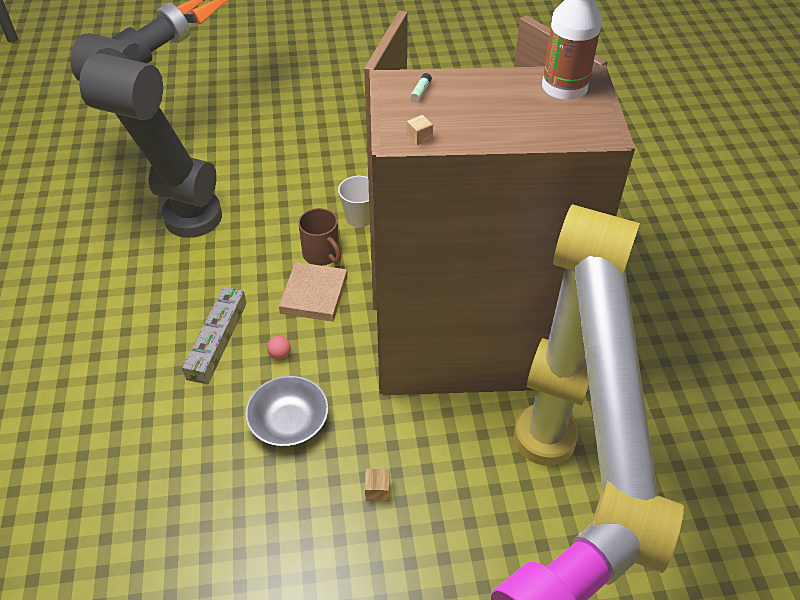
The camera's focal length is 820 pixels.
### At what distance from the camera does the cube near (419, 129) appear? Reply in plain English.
Judging by eye, the cube near (419, 129) is 3.3 feet from the camera.

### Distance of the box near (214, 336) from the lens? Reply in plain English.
The scene depth at the box near (214, 336) is 4.8 feet.

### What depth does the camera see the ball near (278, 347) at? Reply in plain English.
The estimated depth of the ball near (278, 347) from the camera is 4.8 feet.

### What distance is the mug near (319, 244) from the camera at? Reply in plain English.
The camera is separated from the mug near (319, 244) by 5.2 feet.

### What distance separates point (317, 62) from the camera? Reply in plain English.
In this image, the depth of point (317, 62) is roughly 6.8 feet.

